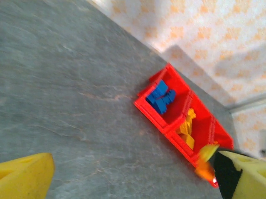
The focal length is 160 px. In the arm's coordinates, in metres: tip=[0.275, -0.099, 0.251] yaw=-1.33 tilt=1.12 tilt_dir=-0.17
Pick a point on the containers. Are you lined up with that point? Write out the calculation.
Containers: pixel (166, 120)
Where the gripper would land if lowered straight down: (38, 180)
Gap right in the image ≈ 0.286 m
Gap up in the image ≈ 0.162 m
Image right, in the arm's axes = (cos(yaw), sin(yaw)) = (cos(-1.33), sin(-1.33)) = (0.238, -0.971)
Image up, in the arm's axes = (-sin(yaw), cos(yaw)) = (0.971, 0.238)
Move = gap right × image right + gap up × image up = 0.286 × (0.238, -0.971) + 0.162 × (0.971, 0.238) = (0.225, -0.239) m
Goal = tip + move = (0.275, -0.099) + (0.225, -0.239) = (0.500, -0.338) m
Distance to move = √(0.225² + (-0.239)²) = 0.328 m
Lined up (within 0.02 m)? 0.328 ≥ 0.02, so no
